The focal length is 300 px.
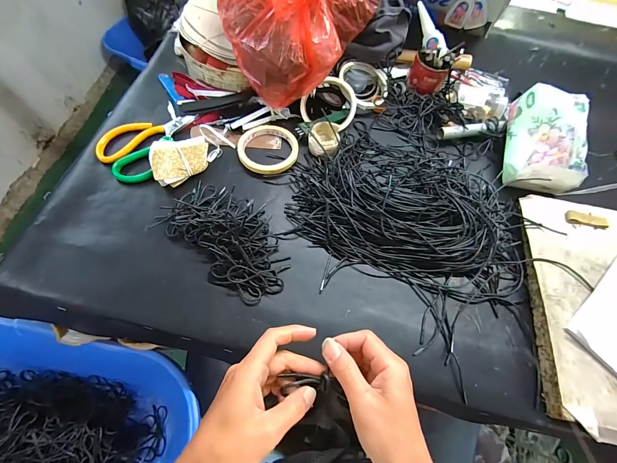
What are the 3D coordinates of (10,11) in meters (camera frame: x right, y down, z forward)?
(-0.984, -0.727, 0.990)

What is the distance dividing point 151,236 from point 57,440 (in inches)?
14.33

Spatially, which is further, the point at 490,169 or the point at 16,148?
the point at 16,148

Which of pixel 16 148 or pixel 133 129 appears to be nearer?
pixel 133 129

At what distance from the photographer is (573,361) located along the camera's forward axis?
353 millimetres

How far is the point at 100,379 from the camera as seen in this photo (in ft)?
1.686

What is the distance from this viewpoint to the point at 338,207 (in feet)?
1.339

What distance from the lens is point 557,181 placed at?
443mm

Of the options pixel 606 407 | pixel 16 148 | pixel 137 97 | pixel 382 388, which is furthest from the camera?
pixel 16 148

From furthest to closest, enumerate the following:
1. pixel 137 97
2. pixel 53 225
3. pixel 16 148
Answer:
pixel 16 148
pixel 137 97
pixel 53 225

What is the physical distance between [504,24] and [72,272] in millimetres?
869

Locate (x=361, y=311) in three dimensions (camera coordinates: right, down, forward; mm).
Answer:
(68, 103, 386)

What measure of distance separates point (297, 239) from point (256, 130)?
200 mm

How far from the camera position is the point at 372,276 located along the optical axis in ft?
1.344

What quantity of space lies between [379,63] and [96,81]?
143.8 centimetres

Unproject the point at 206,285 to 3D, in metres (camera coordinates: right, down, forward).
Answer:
(-0.130, 0.069, 0.383)

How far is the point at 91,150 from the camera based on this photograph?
17.97 inches

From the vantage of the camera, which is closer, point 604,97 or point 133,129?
point 133,129

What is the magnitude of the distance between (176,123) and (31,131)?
3.659 ft

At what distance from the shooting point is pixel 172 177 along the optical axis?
425 millimetres

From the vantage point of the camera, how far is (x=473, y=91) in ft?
1.682

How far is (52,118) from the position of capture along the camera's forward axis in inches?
48.28

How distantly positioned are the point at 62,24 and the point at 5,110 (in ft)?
1.360
